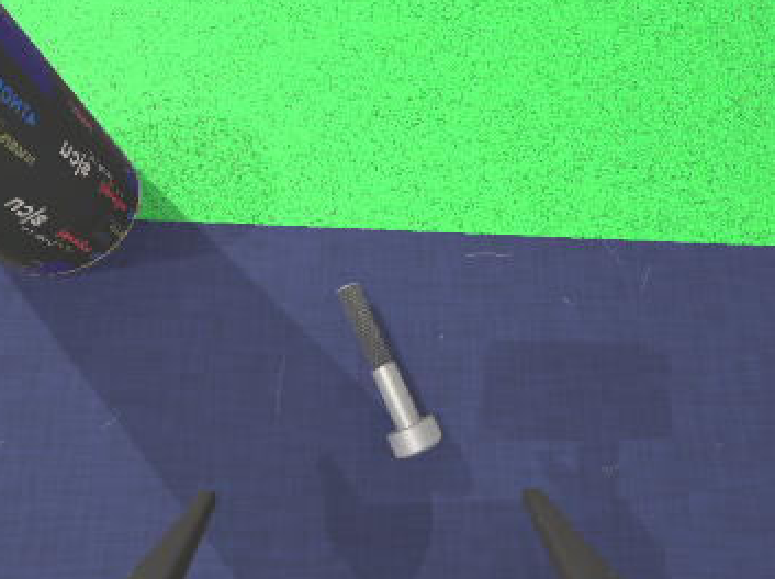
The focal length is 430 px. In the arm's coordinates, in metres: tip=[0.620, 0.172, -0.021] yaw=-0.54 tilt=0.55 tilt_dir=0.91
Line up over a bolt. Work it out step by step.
Bolt: at (389, 380)
Spot straight below the gripper: (358, 466)
Offset right in the image ≈ 0.012 m
Offset up in the image ≈ 0.031 m
Image right, in the arm's axes = (cos(yaw), sin(yaw)) = (cos(-0.54), sin(-0.54)) = (0.858, -0.514)
Image up, in the arm's axes = (-sin(yaw), cos(yaw)) = (0.514, 0.858)
Move = offset right * image right + offset up * image up = 0.012 * (0.858, -0.514) + 0.031 * (0.514, 0.858) = (0.026, 0.020) m
Goal = tip + move = (0.620, 0.172) + (0.026, 0.020) = (0.646, 0.192) m
Distance to move = sqrt(0.026^2 + 0.020^2) = 0.033 m
Lined up before the move (within 0.02 m)? 0.033 >= 0.02, so no
